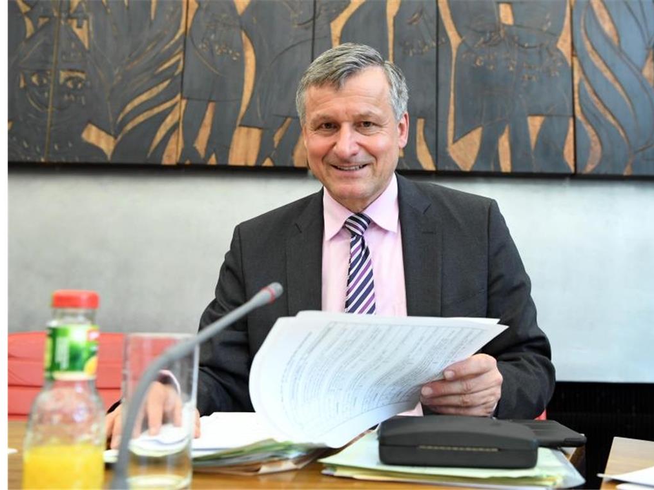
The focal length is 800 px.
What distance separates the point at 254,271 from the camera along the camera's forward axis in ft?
5.99

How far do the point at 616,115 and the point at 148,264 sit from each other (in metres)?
1.63

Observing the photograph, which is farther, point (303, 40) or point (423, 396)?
point (303, 40)

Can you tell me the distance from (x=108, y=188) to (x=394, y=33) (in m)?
1.09

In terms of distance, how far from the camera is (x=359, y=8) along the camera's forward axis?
2657 mm

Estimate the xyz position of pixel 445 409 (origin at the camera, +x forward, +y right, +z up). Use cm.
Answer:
(125, 19, -26)

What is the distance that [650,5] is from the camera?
2.64 metres

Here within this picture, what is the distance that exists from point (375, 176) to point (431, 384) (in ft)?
2.31

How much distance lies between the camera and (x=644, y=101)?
8.58 ft

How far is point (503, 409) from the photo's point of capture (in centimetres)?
140

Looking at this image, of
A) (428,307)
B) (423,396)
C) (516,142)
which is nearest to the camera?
(423,396)

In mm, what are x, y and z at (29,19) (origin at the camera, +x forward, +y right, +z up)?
(2720, -1009, 765)

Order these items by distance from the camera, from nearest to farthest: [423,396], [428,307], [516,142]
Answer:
1. [423,396]
2. [428,307]
3. [516,142]

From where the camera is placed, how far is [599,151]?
2.60 metres

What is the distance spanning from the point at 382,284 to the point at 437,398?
0.58 metres

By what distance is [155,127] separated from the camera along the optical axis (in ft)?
8.72

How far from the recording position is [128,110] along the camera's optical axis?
8.75 feet

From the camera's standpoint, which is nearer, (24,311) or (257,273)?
(257,273)

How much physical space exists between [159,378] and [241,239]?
1.04 meters

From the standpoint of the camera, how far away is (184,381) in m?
0.88

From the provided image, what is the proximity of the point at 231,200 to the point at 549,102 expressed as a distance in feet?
3.62

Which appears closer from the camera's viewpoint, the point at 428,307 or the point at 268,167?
the point at 428,307

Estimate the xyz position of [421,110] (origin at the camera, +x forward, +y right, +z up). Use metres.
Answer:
(2.61, 0.31, 0.44)
